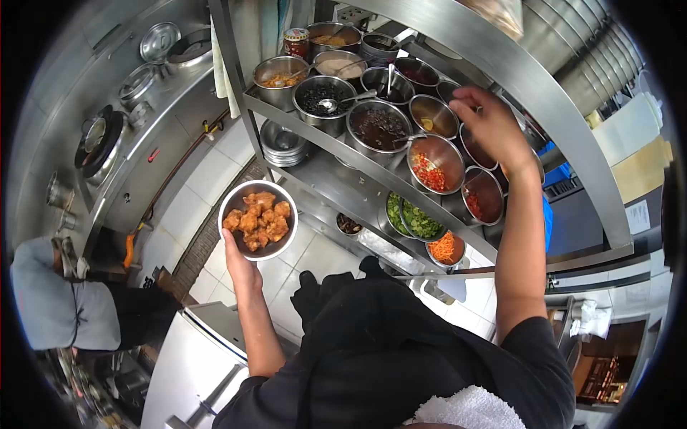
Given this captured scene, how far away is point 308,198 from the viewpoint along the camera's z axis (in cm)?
110.4

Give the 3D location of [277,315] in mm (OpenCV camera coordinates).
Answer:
(-442, 665, 1343)

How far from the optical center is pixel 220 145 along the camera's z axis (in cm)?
158.2

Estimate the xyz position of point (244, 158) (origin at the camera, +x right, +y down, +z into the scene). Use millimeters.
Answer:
(-784, -470, 1594)

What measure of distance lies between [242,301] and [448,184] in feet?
1.590

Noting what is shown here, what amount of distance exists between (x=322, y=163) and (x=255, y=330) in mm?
587

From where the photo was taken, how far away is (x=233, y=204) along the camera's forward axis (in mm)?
449

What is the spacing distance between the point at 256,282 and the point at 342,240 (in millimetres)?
919

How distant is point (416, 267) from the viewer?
97.5 cm

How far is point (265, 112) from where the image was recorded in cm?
42.2

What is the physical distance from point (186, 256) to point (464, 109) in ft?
5.996

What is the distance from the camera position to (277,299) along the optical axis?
137.0 centimetres

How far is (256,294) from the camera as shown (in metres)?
0.401

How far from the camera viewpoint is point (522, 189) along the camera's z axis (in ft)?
0.689

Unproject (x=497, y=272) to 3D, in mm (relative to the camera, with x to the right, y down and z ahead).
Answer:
(269, 96, 305)

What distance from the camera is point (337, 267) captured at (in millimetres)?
1406
